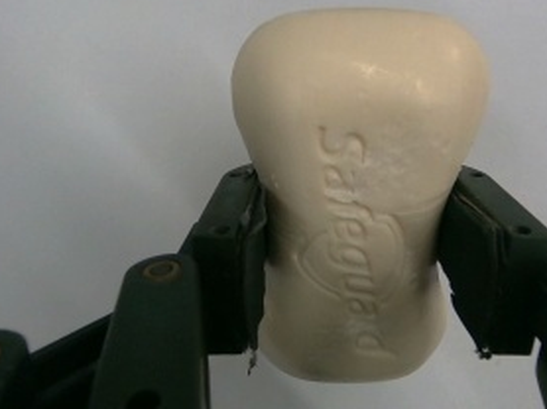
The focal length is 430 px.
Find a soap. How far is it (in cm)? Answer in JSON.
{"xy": [361, 79], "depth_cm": 7.5}
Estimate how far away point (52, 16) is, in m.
0.17
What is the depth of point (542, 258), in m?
0.07
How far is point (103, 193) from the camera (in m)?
0.17
